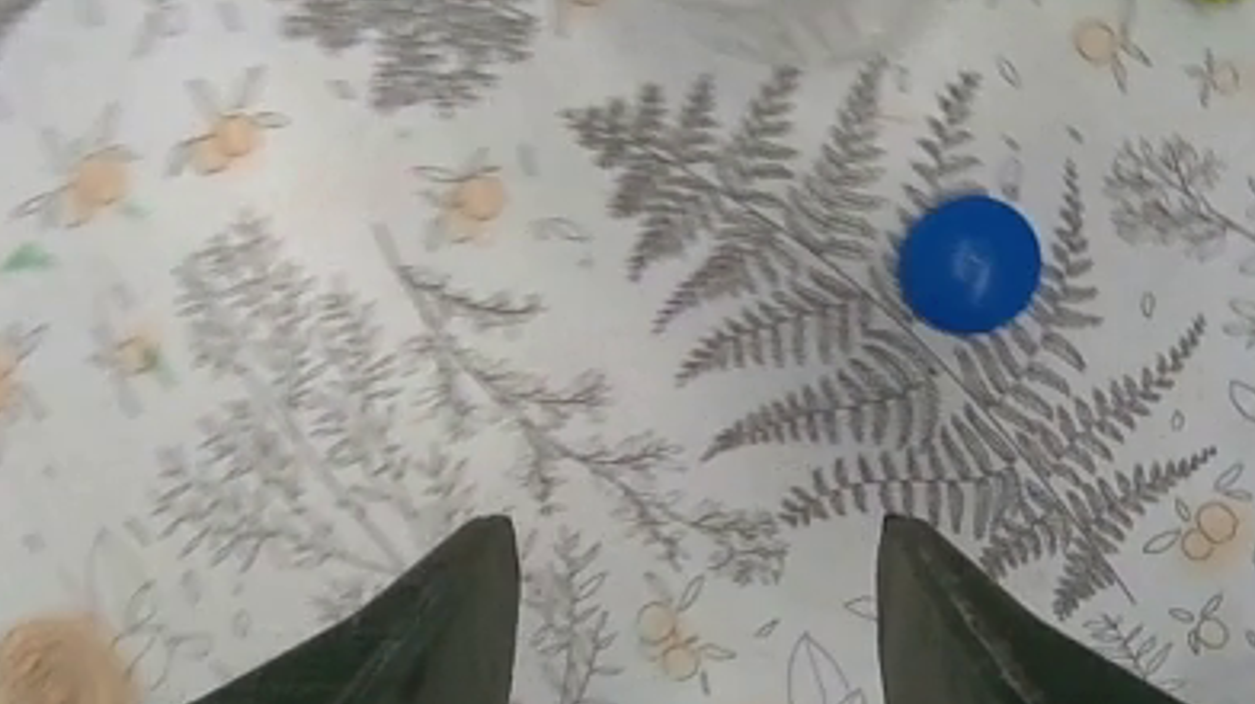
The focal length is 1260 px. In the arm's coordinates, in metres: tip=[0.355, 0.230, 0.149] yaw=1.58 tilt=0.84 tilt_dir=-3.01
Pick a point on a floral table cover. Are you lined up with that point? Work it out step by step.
Floral table cover: at (206, 209)
Spot straight below the gripper: (782, 445)
Offset right in the image ≈ -0.137 m
Offset up in the image ≈ 0.054 m
Image right, in the arm's axes = (cos(yaw), sin(yaw)) = (cos(1.58), sin(1.58)) = (-0.009, 1.000)
Image up, in the arm's axes = (-sin(yaw), cos(yaw)) = (-1.000, -0.009)
Move = offset right × image right + offset up × image up = -0.137 × (-0.009, 1.000) + 0.054 × (-1.000, -0.009) = (-0.053, -0.137) m
Goal = tip + move = (0.355, 0.230) + (-0.053, -0.137) = (0.302, 0.093) m
Length of the move = √((-0.053)² + (-0.137)²) = 0.147 m
Lined up (within 0.02 m)? 0.147 ≥ 0.02, so no
